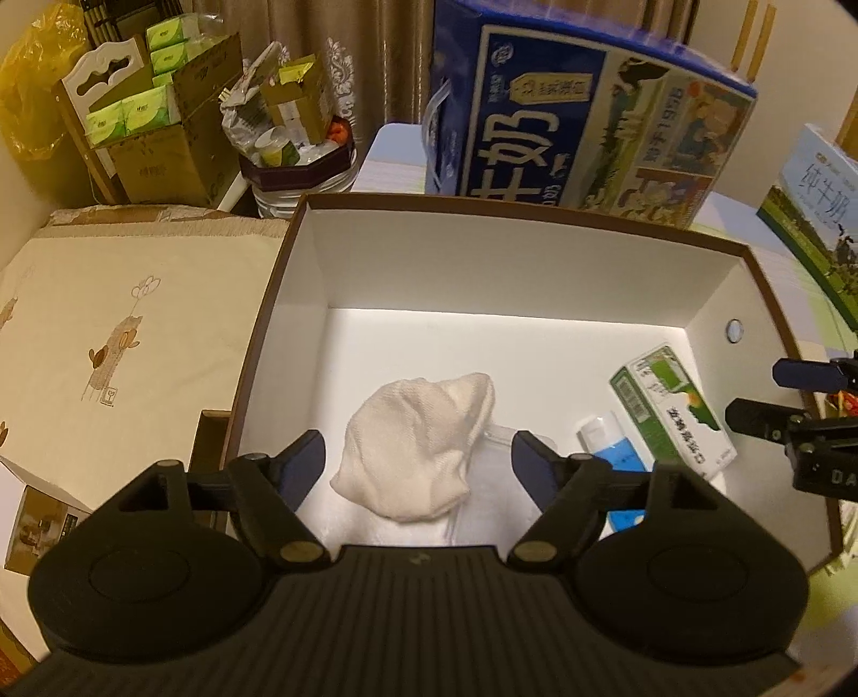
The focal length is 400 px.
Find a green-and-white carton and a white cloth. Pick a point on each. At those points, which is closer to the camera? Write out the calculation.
Green-and-white carton: pixel (665, 405), depth ≈ 25.2 cm
White cloth: pixel (412, 436), depth ≈ 21.8 cm
Depths: 21.8 < 25.2
Closer: white cloth
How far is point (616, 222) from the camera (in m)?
0.235
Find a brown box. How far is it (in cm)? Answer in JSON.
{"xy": [299, 102], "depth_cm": 76.1}
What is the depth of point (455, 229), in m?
0.249
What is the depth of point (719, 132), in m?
0.244
